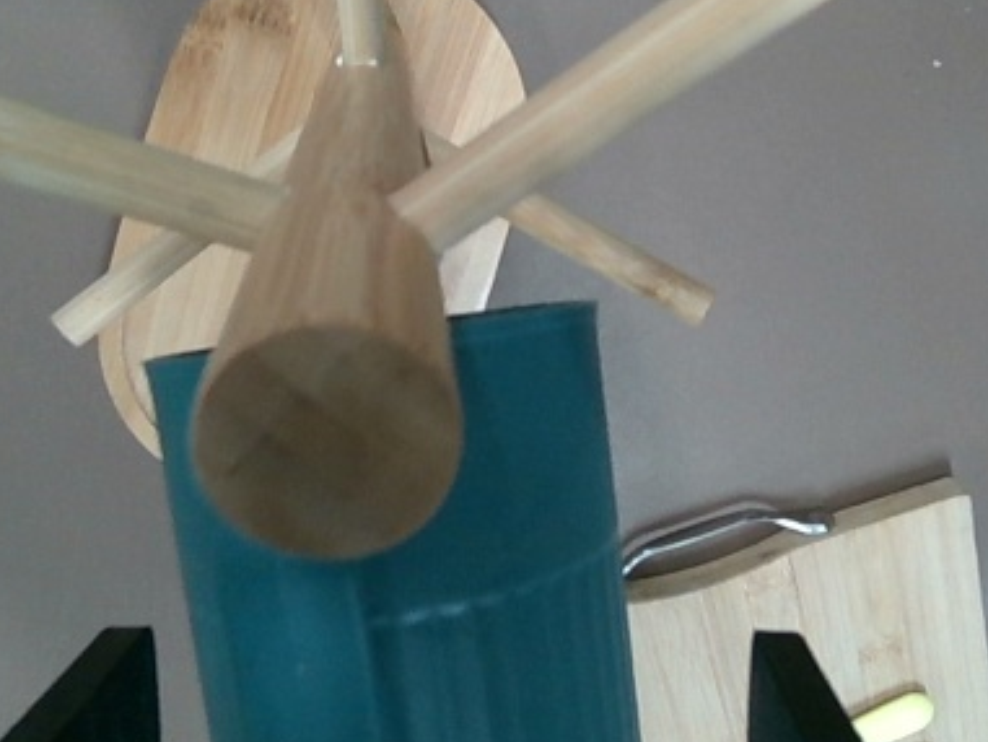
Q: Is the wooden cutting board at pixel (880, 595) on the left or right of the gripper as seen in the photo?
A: Right
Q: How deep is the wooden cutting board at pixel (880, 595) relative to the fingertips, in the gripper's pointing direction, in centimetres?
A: Roughly 28.2 centimetres
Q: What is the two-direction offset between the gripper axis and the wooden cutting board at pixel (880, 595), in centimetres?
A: 17.5 centimetres to the right; 9.2 centimetres down
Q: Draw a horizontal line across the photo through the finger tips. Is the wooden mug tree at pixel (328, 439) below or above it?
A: Above
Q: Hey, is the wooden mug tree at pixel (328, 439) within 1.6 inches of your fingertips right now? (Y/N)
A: N
